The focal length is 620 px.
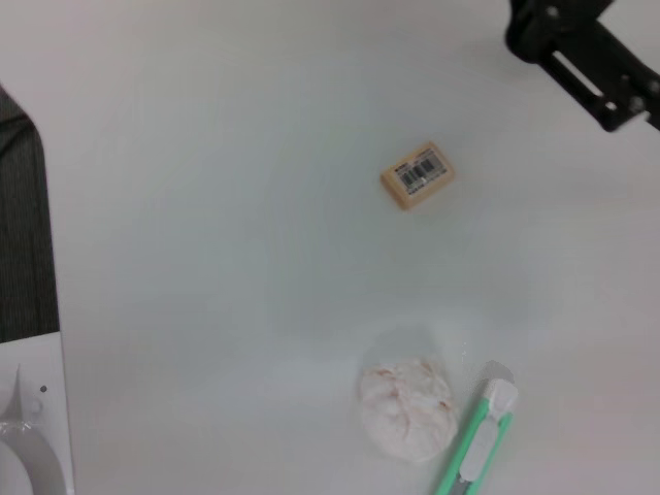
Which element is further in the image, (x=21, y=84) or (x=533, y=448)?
(x=21, y=84)

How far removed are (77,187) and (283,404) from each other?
0.154 m

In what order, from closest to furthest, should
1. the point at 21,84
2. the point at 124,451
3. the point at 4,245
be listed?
the point at 124,451, the point at 21,84, the point at 4,245

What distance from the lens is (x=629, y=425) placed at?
29.5 cm

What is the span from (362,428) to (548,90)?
8.10 inches

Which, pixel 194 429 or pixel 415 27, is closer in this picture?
pixel 194 429

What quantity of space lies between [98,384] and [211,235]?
0.290 ft

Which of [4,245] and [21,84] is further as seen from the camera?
[4,245]

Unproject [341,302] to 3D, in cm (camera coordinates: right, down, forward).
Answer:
(0.2, 2.7, 30.9)

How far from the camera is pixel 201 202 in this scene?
323mm

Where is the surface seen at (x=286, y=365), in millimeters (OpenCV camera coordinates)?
(-24, 56, 300)

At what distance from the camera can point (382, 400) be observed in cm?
29.6

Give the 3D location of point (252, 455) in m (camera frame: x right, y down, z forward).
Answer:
(-0.039, 0.095, 0.289)

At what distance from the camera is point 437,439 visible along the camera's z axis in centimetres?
29.2

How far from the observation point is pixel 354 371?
0.300 metres

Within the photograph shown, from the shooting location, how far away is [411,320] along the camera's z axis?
0.307 m

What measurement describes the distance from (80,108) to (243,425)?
0.189m

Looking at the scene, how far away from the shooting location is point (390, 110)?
339mm

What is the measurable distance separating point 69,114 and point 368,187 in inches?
6.47

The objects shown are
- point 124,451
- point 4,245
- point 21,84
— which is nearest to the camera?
point 124,451

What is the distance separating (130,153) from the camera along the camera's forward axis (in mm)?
330

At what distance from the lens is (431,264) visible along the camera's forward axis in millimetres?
315

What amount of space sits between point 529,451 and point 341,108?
0.196 metres
